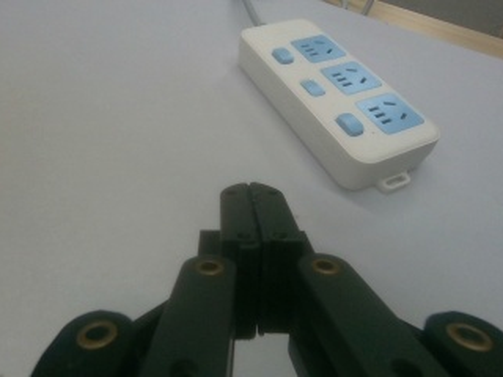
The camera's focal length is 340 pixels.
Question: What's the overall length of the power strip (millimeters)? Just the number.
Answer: 167

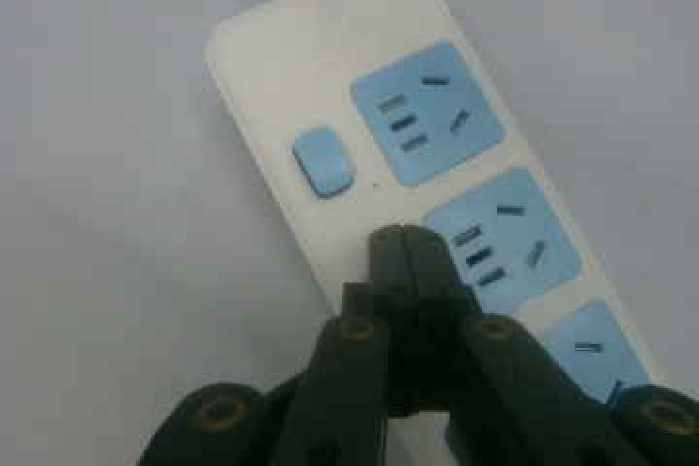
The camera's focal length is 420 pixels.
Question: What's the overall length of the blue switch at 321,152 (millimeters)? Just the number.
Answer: 19

